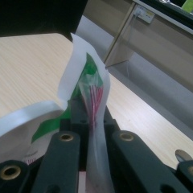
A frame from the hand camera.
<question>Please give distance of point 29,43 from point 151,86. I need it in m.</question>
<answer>about 1.86 m</answer>
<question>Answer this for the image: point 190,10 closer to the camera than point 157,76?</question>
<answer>yes</answer>
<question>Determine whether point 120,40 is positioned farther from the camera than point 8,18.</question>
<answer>yes</answer>
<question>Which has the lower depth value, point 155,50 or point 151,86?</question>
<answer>point 155,50</answer>
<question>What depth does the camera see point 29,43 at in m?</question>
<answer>about 0.51 m</answer>
